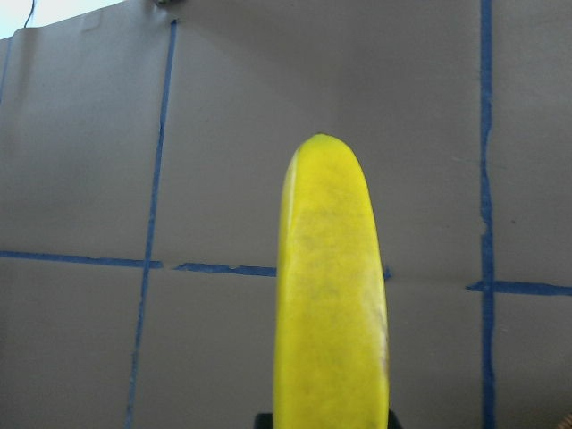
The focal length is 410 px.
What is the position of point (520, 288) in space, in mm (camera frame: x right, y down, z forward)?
(200, 64, 353)

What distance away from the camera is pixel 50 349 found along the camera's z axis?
0.579 m

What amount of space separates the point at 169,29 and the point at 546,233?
20.97 inches

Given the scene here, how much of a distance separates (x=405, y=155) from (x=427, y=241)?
89 millimetres

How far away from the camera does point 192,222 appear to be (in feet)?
1.681

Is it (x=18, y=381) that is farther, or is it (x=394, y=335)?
(x=18, y=381)

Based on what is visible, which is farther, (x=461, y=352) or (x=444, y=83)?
(x=444, y=83)

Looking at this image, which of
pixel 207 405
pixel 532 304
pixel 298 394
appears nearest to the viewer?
pixel 298 394

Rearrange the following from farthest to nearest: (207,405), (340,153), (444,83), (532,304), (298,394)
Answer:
(207,405) → (444,83) → (532,304) → (340,153) → (298,394)

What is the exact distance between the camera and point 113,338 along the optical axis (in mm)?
534

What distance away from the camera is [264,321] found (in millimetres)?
448

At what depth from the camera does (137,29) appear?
0.617 m

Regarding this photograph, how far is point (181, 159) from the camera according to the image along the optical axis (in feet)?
1.763

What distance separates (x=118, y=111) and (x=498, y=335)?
1.828 feet

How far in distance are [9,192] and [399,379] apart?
0.669 m

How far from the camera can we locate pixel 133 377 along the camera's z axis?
50.9 cm

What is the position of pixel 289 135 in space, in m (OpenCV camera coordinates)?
(0.002, -0.089, 0.475)

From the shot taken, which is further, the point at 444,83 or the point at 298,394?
the point at 444,83

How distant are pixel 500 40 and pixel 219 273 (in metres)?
0.380

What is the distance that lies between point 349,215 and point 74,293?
1.830 feet

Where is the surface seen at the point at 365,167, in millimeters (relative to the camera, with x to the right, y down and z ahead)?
(82, -47, 430)

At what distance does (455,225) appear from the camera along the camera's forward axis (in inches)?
15.09

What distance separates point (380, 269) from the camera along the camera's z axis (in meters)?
0.128
